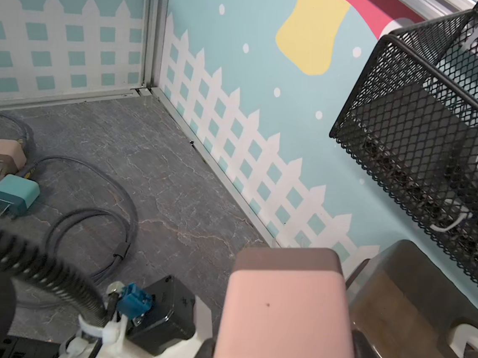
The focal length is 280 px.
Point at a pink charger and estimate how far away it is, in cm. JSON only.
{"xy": [284, 346], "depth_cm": 8.0}
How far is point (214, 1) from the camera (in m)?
0.51
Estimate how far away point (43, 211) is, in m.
0.42
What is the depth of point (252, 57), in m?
0.49
